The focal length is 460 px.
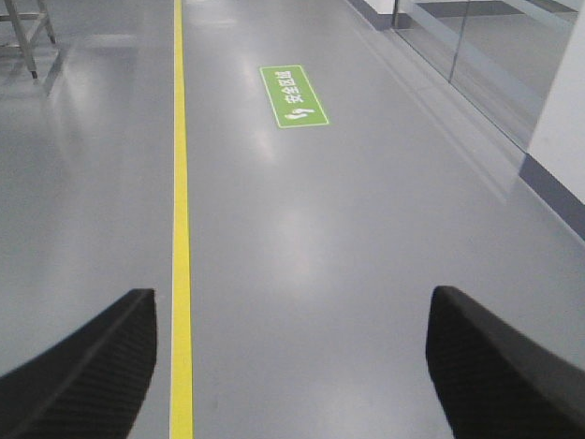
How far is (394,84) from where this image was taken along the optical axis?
2.658 m

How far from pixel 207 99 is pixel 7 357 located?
1.586 metres

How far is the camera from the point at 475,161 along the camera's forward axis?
2.057 m

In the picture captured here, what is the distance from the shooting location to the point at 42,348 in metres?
1.267

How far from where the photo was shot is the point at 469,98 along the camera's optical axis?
2518 mm

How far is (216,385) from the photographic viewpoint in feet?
3.990

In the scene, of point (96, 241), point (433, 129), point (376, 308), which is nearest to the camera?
point (376, 308)

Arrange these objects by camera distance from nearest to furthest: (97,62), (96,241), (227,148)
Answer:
1. (96,241)
2. (227,148)
3. (97,62)

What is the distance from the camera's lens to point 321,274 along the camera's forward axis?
1517mm

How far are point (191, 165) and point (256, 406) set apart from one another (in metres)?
1.120

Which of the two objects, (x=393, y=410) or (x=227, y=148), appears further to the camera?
(x=227, y=148)

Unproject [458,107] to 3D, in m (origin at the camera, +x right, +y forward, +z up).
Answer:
(0.881, 2.455, 0.599)

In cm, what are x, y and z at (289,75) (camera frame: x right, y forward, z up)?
(-1.5, 272.0, 85.5)

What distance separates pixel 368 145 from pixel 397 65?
100.6cm

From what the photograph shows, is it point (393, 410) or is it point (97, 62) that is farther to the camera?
point (97, 62)

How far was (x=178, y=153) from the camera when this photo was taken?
204.5 centimetres

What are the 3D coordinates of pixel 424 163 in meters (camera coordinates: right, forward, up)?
(0.583, 2.040, 0.249)

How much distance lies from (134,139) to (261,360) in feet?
4.300

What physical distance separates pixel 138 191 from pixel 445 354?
1.849m

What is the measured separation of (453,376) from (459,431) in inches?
0.42

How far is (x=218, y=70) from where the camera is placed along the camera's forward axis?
2738 mm

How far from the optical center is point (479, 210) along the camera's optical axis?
5.905 feet

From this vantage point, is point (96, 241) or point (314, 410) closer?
point (314, 410)
